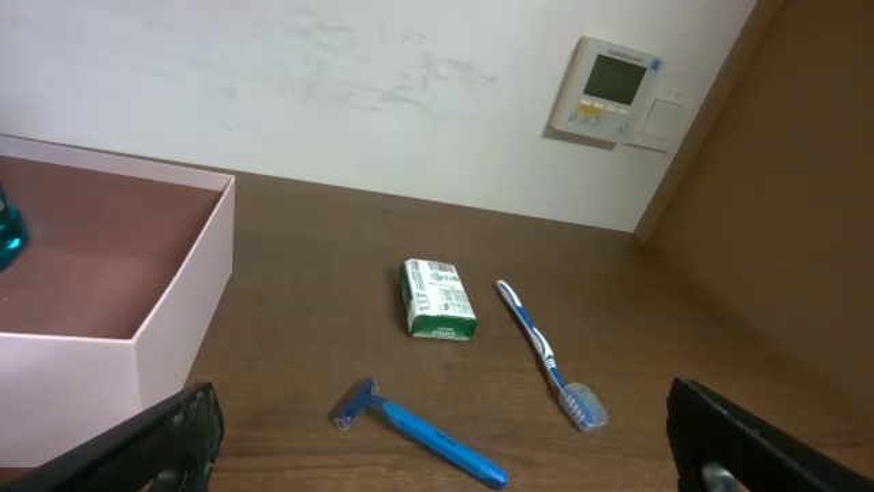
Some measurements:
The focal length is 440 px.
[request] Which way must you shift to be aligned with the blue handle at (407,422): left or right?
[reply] left
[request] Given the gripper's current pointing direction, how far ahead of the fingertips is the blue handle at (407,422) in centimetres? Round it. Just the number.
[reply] 14
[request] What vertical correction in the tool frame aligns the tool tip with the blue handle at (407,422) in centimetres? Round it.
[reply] 15 down
